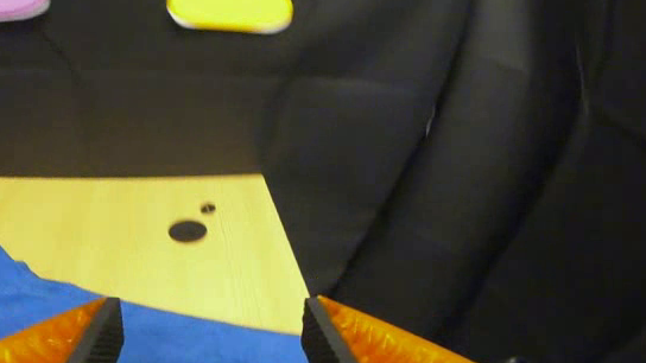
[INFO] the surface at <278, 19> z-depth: 0.463 m
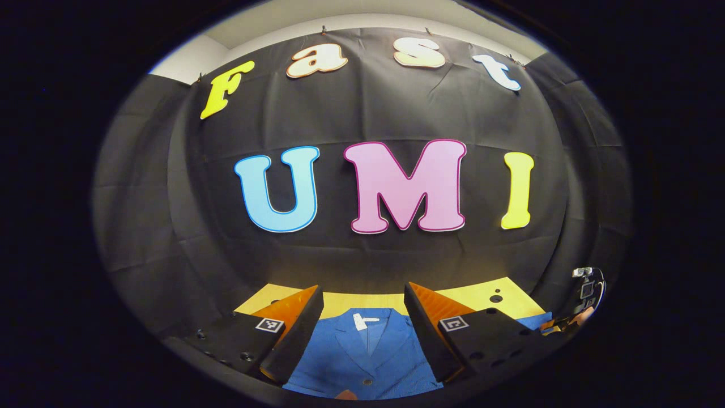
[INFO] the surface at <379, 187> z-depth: 0.512 m
